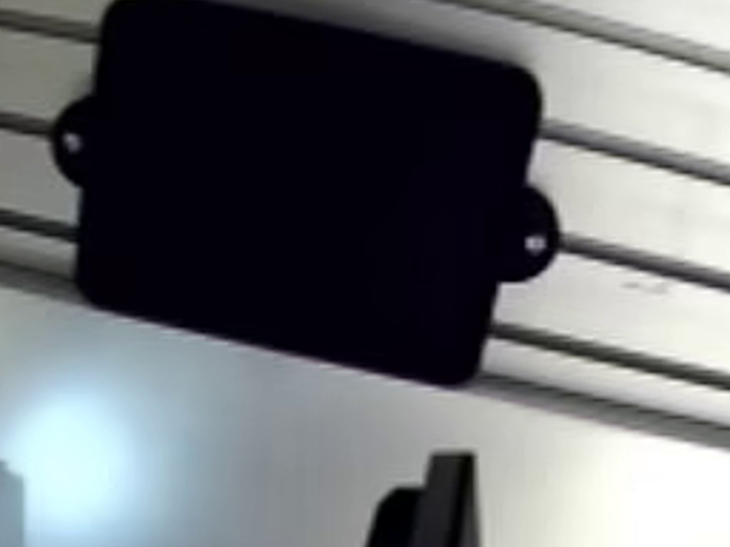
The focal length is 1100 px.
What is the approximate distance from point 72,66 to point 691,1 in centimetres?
28.4

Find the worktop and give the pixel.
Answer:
(352, 485)

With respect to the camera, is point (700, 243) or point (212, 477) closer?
point (700, 243)

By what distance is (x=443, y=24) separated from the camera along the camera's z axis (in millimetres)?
471

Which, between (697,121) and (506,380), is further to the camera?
(506,380)

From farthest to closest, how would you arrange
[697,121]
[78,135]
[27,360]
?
1. [27,360]
2. [78,135]
3. [697,121]

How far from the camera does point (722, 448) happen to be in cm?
51.1

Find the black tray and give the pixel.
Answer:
(309,186)

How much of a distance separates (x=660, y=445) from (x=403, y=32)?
0.232 meters

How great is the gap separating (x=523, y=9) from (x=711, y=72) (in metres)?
0.087

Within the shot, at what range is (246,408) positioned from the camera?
542 mm

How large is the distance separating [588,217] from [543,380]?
0.086 m

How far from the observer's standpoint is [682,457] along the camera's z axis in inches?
20.29

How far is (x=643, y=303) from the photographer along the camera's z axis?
0.501 meters

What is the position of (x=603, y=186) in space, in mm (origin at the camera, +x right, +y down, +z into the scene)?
(107, -40, 485)

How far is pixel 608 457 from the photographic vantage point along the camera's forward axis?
522 millimetres

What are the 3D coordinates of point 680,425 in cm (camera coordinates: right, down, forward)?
(15.4, 7.5, 51.9)

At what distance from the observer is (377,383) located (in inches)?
20.73

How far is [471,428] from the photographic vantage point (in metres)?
0.529
